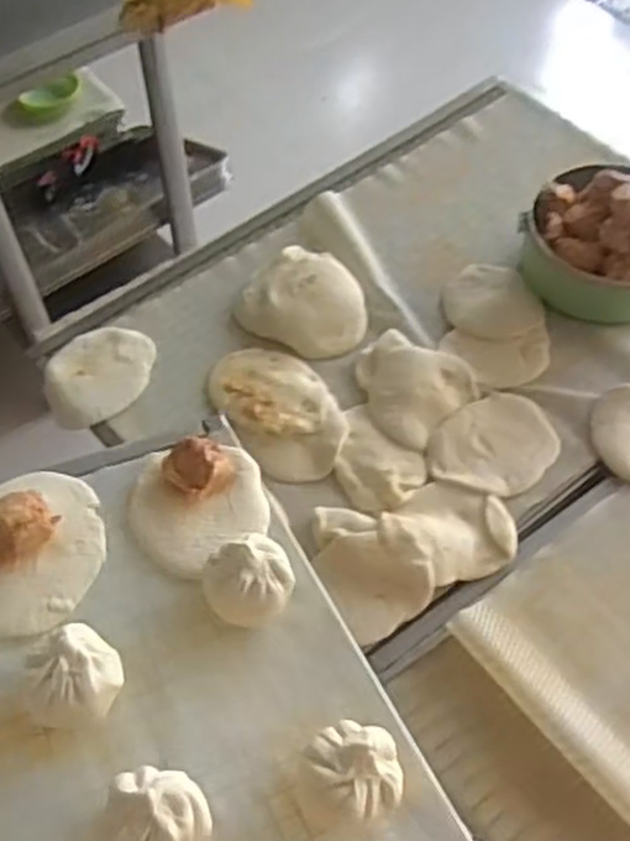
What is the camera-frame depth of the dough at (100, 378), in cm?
75.1
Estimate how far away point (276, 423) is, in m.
0.719
